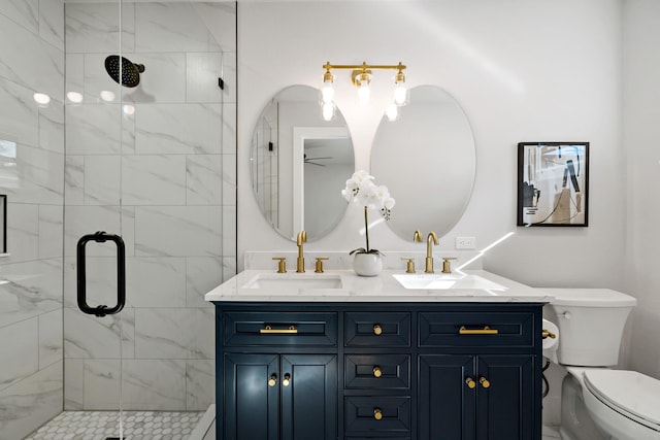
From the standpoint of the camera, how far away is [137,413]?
50.8 inches

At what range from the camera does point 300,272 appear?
2.13 metres

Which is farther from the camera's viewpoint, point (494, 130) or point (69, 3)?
point (494, 130)

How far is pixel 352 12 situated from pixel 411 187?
1.13m

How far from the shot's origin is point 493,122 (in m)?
2.23

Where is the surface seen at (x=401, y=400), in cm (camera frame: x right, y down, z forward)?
(31, 78, 157)

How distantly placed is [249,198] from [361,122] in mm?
837

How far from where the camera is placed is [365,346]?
5.20 ft

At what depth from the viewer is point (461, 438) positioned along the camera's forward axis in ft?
5.12

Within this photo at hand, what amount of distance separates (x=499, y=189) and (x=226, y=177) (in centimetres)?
168

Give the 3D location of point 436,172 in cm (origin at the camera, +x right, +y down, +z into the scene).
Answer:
(65, -29, 222)

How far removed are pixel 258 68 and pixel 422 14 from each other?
3.46ft

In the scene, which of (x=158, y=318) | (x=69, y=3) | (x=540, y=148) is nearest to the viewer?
(x=69, y=3)

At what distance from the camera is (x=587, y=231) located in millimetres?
2232

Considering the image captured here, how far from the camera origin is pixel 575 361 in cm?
194

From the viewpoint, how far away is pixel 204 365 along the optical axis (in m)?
1.86

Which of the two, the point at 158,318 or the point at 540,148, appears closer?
the point at 158,318

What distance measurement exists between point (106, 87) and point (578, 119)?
247cm

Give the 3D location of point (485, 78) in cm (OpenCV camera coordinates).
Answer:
(95, -86, 223)

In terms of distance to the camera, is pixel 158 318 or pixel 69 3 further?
pixel 158 318

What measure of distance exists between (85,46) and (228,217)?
1.29m

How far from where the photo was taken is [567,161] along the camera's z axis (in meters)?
2.21

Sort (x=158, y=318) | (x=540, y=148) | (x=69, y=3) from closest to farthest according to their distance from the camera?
(x=69, y=3), (x=158, y=318), (x=540, y=148)
